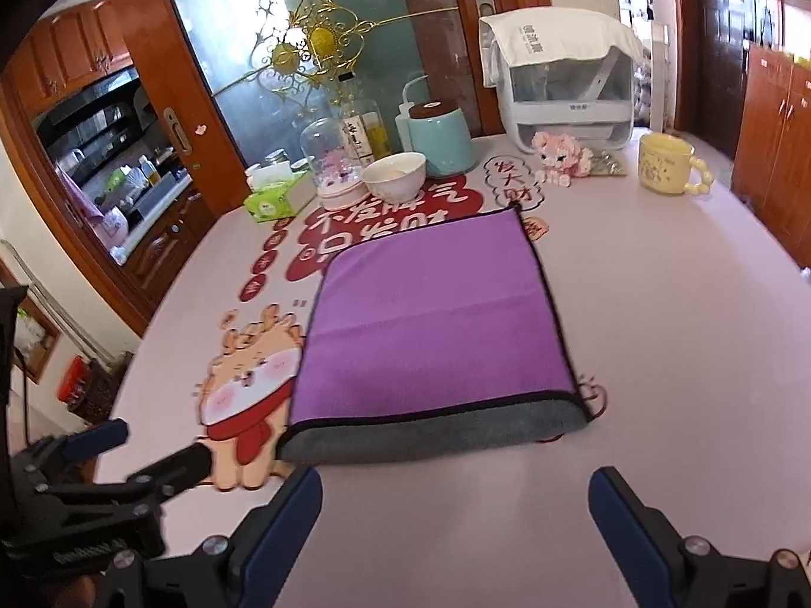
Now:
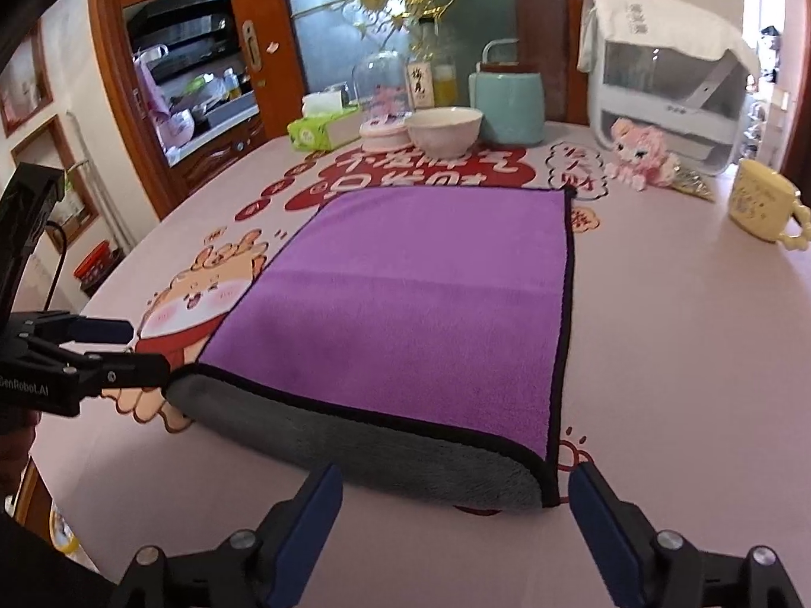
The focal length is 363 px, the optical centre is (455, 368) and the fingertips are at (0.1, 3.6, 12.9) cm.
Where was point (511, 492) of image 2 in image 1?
[568, 418]
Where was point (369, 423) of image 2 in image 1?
[464, 411]
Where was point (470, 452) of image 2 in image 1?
[535, 405]
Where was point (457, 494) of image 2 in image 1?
[536, 432]
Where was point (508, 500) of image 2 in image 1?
[568, 423]
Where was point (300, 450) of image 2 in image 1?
[424, 447]
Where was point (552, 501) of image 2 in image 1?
[591, 416]
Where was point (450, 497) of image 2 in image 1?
[533, 435]
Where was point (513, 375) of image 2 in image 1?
[538, 351]
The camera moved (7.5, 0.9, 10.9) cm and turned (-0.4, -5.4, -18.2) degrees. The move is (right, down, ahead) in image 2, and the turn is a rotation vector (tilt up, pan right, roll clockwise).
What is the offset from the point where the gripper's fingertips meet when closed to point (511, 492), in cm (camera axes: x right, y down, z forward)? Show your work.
Match in image 1: (568, 418)
Lens distortion: small
With the camera's turn undone = (568, 418) rotated by (0.4, 5.4, 18.2) degrees = (584, 456)
Disparity in x = 584 - 511 = 73 px
Pixels from centre = 584 - 455 = 129 px
Depth = (focal length · move right - pixels from centre · move ahead) / disparity = (363 · 7.5 - 129 · 10.9) / 73 = (2722.5 - 1406.1) / 73 = 1316.4 / 73 = 18.0 cm
Right of the camera ≈ 2.9 cm
Down from the camera ≈ 6.5 cm
From the fingertips = (right, down, depth) - fingertips = (2.9, 6.5, 18.0) - (0.1, 3.6, 12.9) = (2.8, 2.9, 5.1) cm
Between the fingers? no
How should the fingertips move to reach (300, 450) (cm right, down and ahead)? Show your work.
Match in image 1: (424, 447)
Lens distortion: too large to triangulate
Depth by eye ≈ 19.6 cm
Right of the camera ≈ -9.1 cm
Down from the camera ≈ 4.8 cm
From the fingertips = (right, down, depth) - fingertips = (-9.1, 4.8, 19.6) - (0.1, 3.6, 12.9) = (-9.2, 1.2, 6.7) cm
Between the fingers? no
